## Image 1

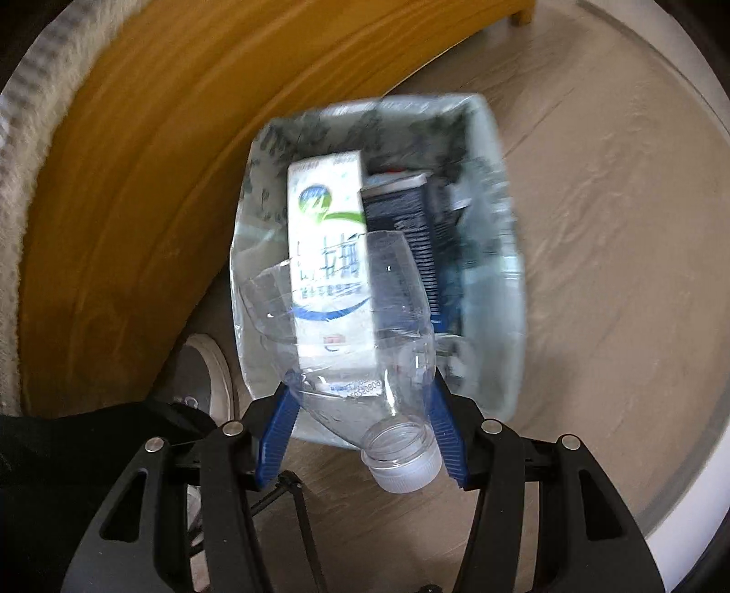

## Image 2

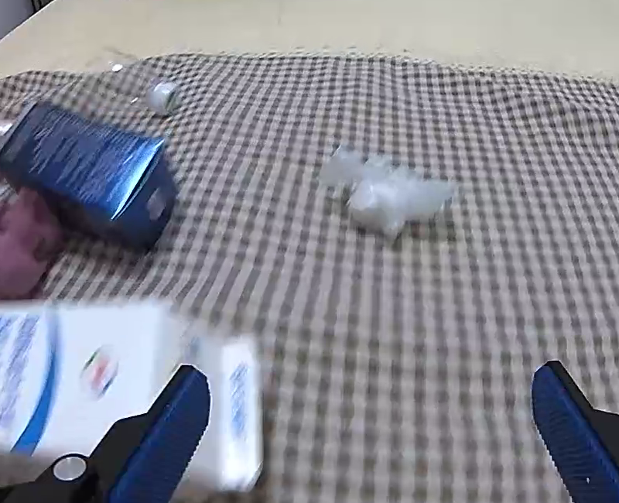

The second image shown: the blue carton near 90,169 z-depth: 28.6 centimetres
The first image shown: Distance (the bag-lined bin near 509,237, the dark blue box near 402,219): 8.6 centimetres
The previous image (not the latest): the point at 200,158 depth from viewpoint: 20.8 centimetres
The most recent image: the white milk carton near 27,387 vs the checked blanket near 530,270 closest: the white milk carton
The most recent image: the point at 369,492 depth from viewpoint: 20.5 centimetres
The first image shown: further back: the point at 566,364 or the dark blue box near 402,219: the point at 566,364
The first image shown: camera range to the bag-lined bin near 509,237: 15.8 centimetres
